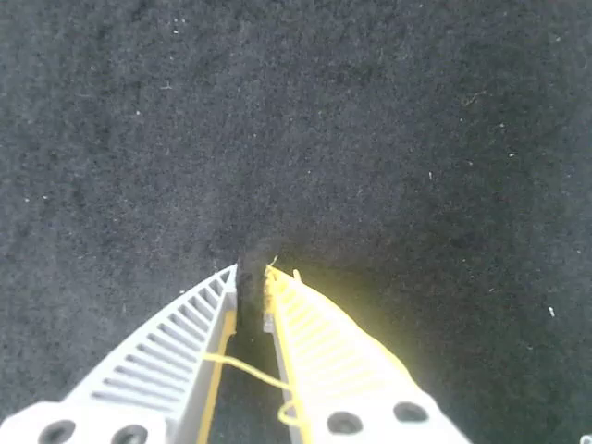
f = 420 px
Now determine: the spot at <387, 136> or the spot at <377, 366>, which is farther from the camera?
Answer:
The spot at <387, 136>.
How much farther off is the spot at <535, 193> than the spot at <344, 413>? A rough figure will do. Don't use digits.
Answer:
Sixty-six millimetres.
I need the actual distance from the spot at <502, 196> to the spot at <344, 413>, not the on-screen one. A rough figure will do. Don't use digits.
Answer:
Ninety-seven millimetres.
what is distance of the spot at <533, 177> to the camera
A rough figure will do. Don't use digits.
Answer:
One hundred thirty-six millimetres.
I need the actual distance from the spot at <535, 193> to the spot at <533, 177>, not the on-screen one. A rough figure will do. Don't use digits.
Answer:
Five millimetres.
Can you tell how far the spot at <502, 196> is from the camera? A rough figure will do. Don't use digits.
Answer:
One hundred thirty-six millimetres.
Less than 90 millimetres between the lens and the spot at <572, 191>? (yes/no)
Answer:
No.
